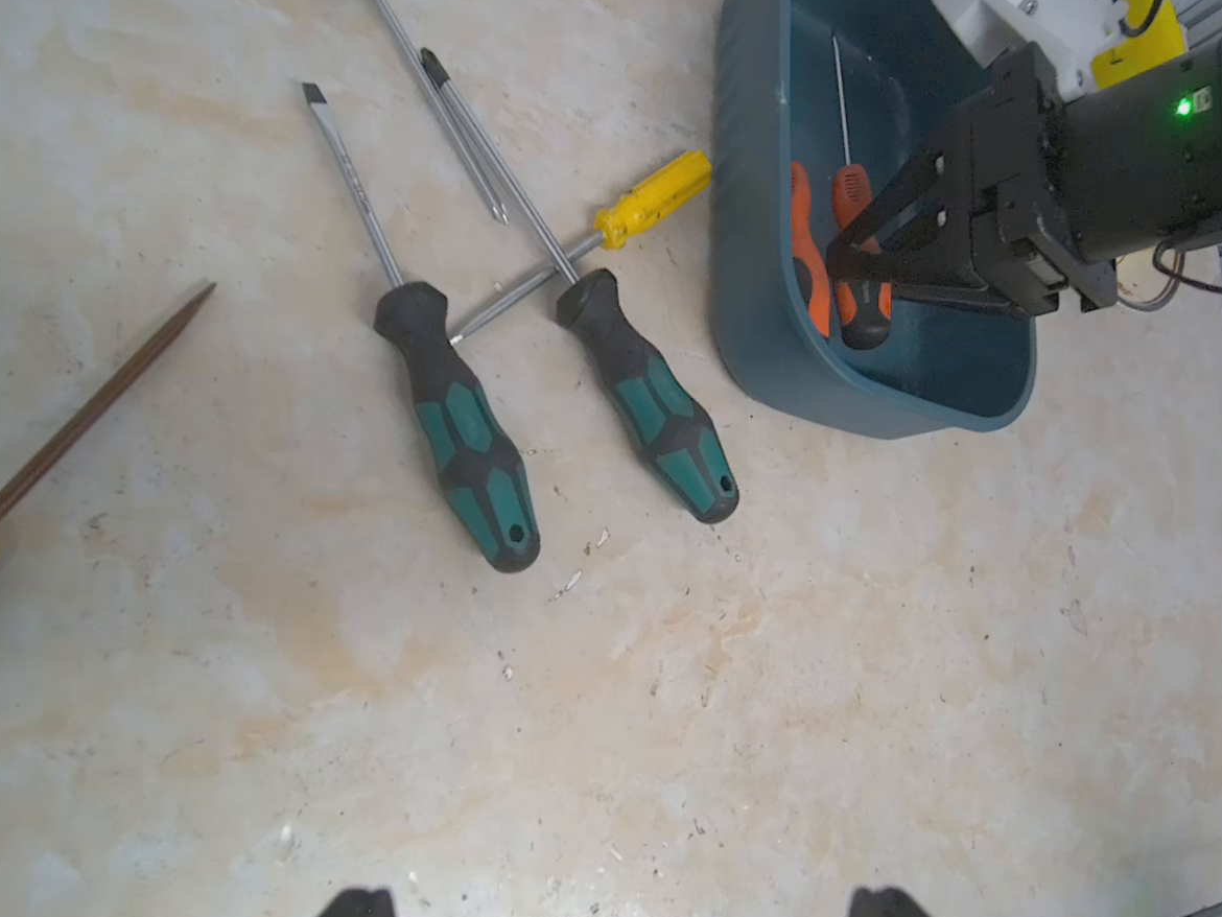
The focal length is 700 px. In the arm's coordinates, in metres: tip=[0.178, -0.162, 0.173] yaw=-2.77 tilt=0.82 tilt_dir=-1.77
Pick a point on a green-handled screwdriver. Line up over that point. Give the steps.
Green-handled screwdriver: pixel (672, 427)
Going straight down, the gripper lands at: (355, 757)
Error right in the picture ~ 0.108 m
Error up in the picture ~ 0.115 m
Picture right, in the arm's axes = (cos(yaw), sin(yaw)) = (cos(-2.77), sin(-2.77)) = (-0.932, -0.363)
Picture up, in the arm's axes = (-sin(yaw), cos(yaw)) = (0.363, -0.932)
Move = error right * picture right + error up * picture up = 0.108 * (-0.932, -0.363) + 0.115 * (0.363, -0.932) = (-0.059, -0.146) m
Goal = tip + move = (0.178, -0.162) + (-0.059, -0.146) = (0.119, -0.308) m
Distance to move = sqrt((-0.059)**2 + (-0.146)**2) = 0.157 m
Lined up before moving (within 0.02 m)? 0.157 >= 0.02, so no
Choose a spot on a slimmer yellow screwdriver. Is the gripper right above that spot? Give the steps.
Slimmer yellow screwdriver: pixel (678, 179)
Going straight down, the gripper lands at: (355, 757)
Error right in the picture ~ 0.123 m
Error up in the picture ~ 0.229 m
Picture right, in the arm's axes = (cos(yaw), sin(yaw)) = (cos(-2.77), sin(-2.77)) = (-0.932, -0.363)
Picture up, in the arm's axes = (-sin(yaw), cos(yaw)) = (0.363, -0.932)
Move = error right * picture right + error up * picture up = 0.123 * (-0.932, -0.363) + 0.229 * (0.363, -0.932) = (-0.032, -0.258) m
Goal = tip + move = (0.178, -0.162) + (-0.032, -0.258) = (0.146, -0.420) m
Distance to move = sqrt((-0.032)**2 + (-0.258)**2) = 0.260 m
Lined up (within 0.02 m)? 0.260 >= 0.02, so no
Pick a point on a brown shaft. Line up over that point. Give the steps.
Brown shaft: pixel (135, 366)
Going straight down, the gripper lands at: (355, 757)
Error right in the picture ~ -0.073 m
Error up in the picture ~ 0.113 m
Picture right, in the arm's axes = (cos(yaw), sin(yaw)) = (cos(-2.77), sin(-2.77)) = (-0.932, -0.363)
Picture up, in the arm's axes = (-sin(yaw), cos(yaw)) = (0.363, -0.932)
Move = error right * picture right + error up * picture up = -0.073 * (-0.932, -0.363) + 0.113 * (0.363, -0.932) = (0.109, -0.079) m
Goal = tip + move = (0.178, -0.162) + (0.109, -0.079) = (0.287, -0.241) m
Distance to move = sqrt(0.109**2 + (-0.079)**2) = 0.135 m
Lined up before moving (within 0.02 m)? 0.135 >= 0.02, so no
